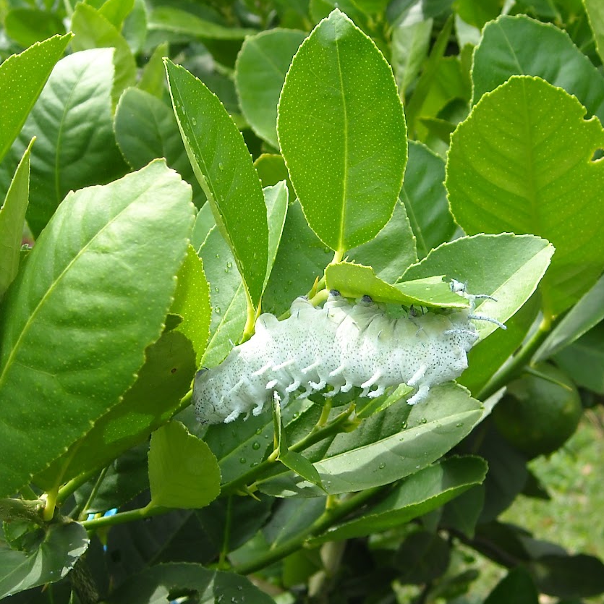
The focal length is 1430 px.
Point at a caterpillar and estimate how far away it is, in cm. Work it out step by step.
Location: (338, 355)
Edge pixels: (194, 385), (492, 320)
Apparent size = √((492 − 194)² + (385 − 320)²) = 305 px
Actual size ≈ 8.1 cm
Depth = focal length × actual size ÷ apparent size = 1430 × 8.1 ÷ 305 = 38.0 cm
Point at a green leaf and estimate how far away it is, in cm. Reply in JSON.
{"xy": [83, 313], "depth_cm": 34.1}
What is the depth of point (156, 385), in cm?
36.8
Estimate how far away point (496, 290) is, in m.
0.384
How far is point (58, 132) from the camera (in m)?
0.445
